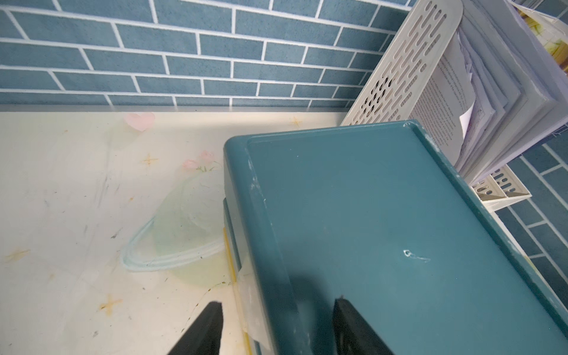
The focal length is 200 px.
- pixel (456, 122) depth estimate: 26.4 cm
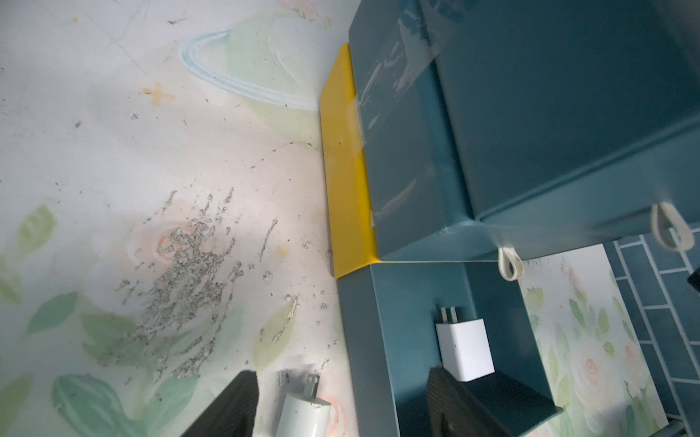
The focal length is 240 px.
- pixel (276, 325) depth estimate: 20.5 cm
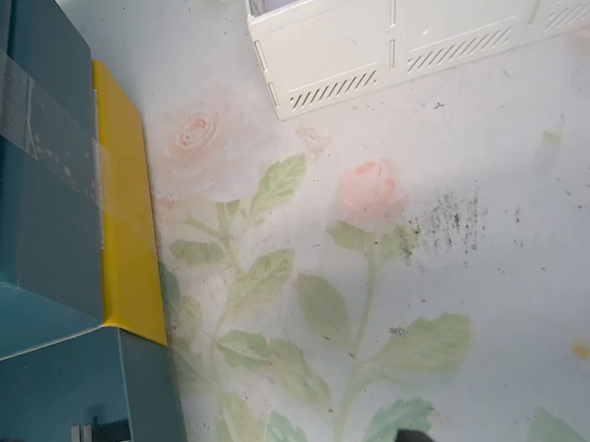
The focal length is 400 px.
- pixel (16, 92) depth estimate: 17.2 cm
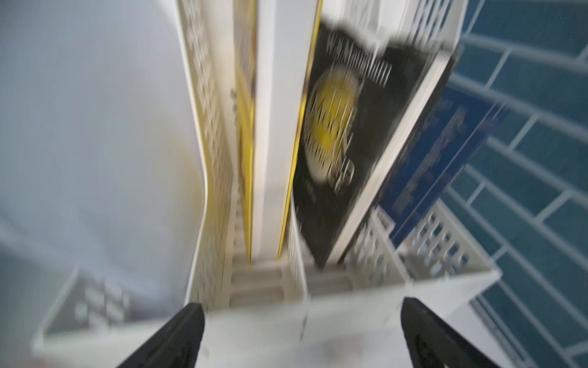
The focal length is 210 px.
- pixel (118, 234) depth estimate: 11.3 cm
